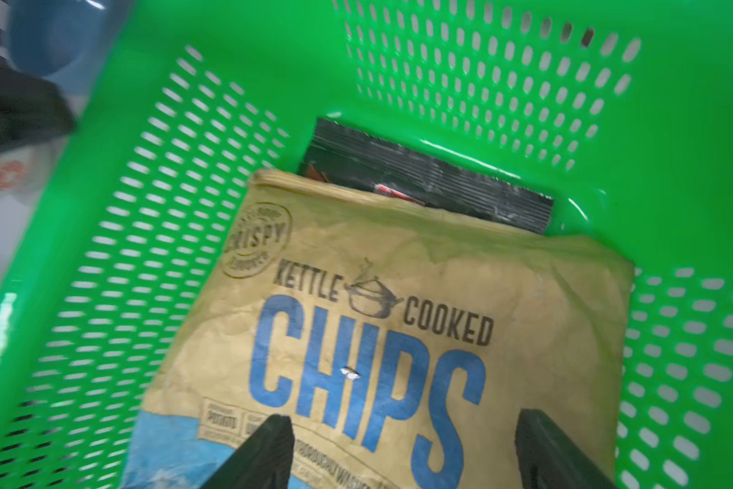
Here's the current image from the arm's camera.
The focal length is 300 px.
In this image, how far are the gripper's fingertips from the black bag seen at (436, 180)?
(a) 244mm
(b) 136mm
b
